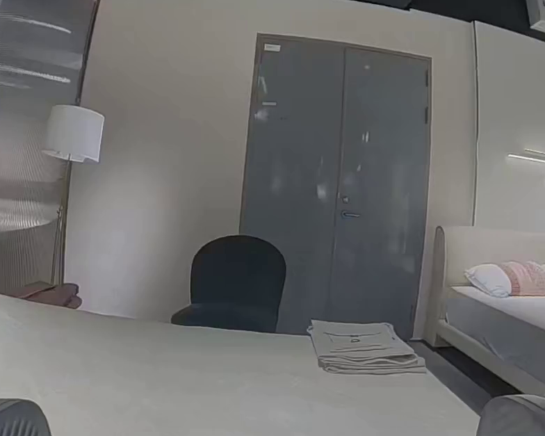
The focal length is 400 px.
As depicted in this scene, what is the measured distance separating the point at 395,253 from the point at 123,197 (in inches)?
82.49

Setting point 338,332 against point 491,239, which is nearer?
point 338,332

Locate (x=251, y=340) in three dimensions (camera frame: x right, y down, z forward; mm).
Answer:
(-65, 393, 1229)

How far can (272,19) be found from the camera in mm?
2865

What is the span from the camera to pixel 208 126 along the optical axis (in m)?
2.843

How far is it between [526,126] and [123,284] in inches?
140.84

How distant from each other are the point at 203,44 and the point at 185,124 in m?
0.658

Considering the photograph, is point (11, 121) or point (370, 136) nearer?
point (11, 121)

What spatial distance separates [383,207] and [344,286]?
670 millimetres

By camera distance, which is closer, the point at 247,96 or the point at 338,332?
the point at 338,332

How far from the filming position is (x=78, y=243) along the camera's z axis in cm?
273.8

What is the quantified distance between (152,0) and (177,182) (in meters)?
1.542

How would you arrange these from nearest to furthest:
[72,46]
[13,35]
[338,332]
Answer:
1. [338,332]
2. [13,35]
3. [72,46]

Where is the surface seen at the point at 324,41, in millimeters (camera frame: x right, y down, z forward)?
(415, -1386, 2892)

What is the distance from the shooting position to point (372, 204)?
9.619ft

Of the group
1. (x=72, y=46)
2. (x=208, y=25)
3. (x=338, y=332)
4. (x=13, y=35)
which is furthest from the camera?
(x=208, y=25)

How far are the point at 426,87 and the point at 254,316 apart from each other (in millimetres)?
2310

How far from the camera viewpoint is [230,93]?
112.41 inches

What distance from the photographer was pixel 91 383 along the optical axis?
2.535 ft

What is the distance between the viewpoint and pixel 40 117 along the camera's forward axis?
2295 millimetres

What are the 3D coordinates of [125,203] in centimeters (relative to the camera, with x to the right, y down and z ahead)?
(-108.2, -10.5, 278.0)

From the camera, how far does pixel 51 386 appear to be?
71.5cm

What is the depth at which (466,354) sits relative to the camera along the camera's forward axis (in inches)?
89.50
